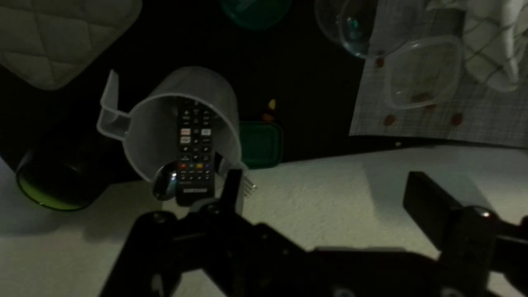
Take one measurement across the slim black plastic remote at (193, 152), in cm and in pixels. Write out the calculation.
Real span ≈ 4.0 cm
Opposite edges: (178, 152), (213, 152)
Span in the image = 213 − 178 = 35 px
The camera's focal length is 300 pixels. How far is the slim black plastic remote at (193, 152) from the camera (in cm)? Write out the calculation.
Depth = focal length × real span / span in the image = 300 × 4.0 / 35 = 34.3 cm
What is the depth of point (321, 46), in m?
0.381
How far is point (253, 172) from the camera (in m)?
0.483
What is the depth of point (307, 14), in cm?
35.8
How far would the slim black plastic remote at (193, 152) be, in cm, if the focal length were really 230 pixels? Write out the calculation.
Depth = focal length × real span / span in the image = 230 × 4.0 / 35 = 26.3 cm
